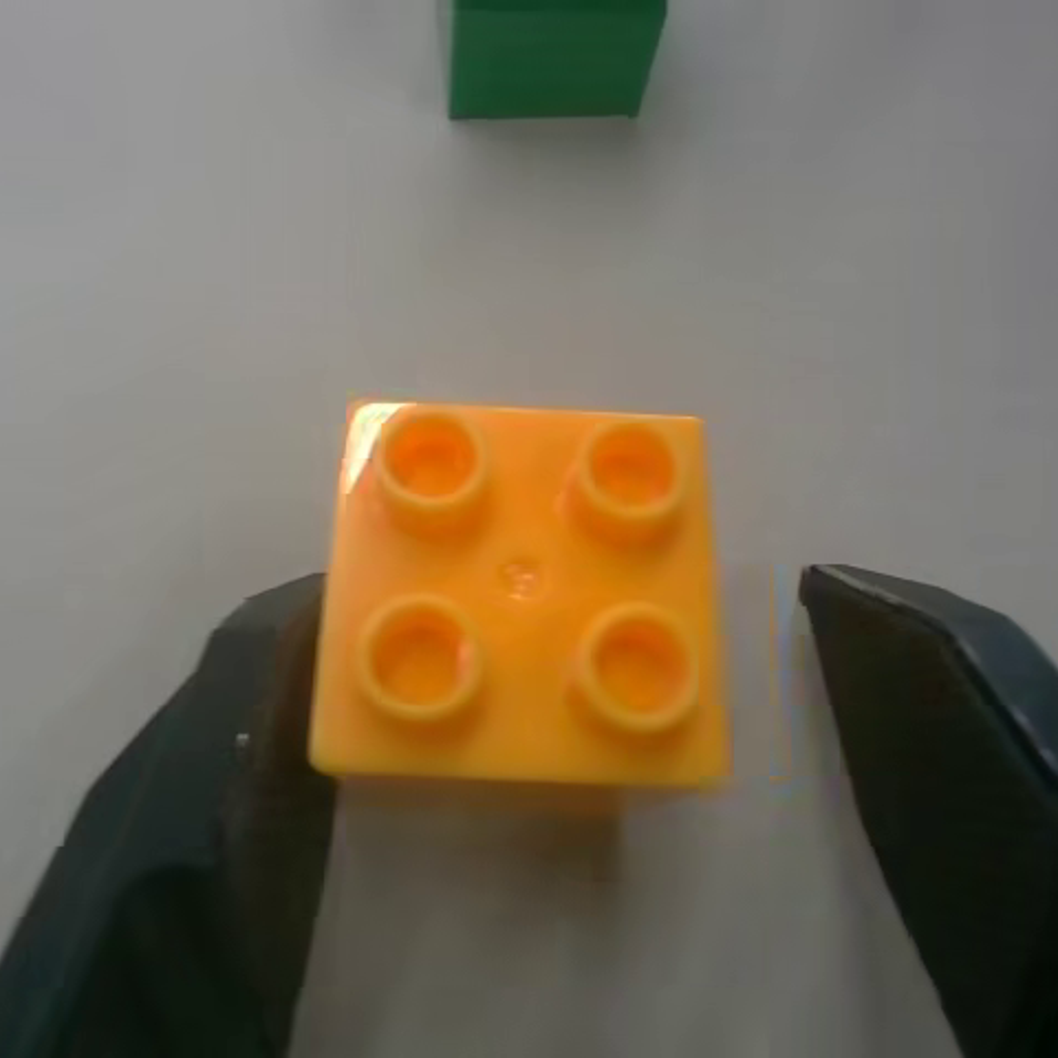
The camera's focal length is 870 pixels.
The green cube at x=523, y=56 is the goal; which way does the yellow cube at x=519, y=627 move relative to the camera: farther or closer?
farther

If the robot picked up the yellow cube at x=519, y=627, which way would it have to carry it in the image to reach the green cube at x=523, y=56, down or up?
up

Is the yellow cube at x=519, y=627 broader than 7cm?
no

